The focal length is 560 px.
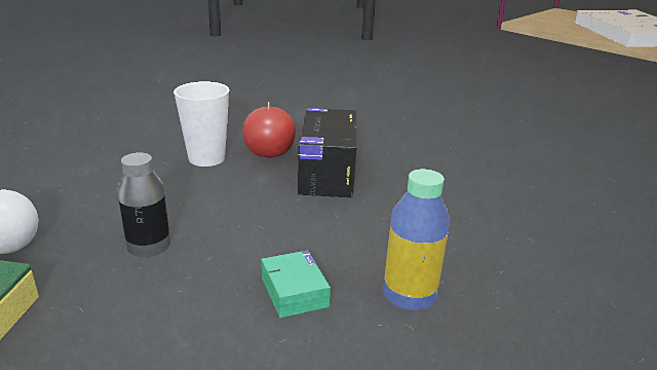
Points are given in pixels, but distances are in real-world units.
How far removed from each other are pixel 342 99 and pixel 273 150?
11.55 inches

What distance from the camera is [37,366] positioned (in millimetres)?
448

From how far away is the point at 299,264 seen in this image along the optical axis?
1.792 ft

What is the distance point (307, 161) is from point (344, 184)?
5.5 cm

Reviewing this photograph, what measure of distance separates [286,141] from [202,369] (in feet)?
1.285

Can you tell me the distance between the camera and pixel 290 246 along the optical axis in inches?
24.29

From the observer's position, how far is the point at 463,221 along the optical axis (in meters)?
0.678

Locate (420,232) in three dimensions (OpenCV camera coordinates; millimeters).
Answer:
(79, 42, 493)

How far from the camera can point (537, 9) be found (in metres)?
1.772

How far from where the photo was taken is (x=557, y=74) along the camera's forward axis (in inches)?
47.22

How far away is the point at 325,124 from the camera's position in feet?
2.430

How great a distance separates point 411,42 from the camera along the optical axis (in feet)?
4.574

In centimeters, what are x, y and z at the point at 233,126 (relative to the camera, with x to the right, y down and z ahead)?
(-15.4, -9.4, 90.3)

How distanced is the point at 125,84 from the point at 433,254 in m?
0.782

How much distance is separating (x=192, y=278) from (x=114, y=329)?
0.095 m

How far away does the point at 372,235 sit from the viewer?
25.29 inches

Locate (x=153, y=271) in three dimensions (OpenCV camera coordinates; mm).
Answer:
(-180, 89, 566)

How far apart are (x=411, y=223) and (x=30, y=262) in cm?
39.5
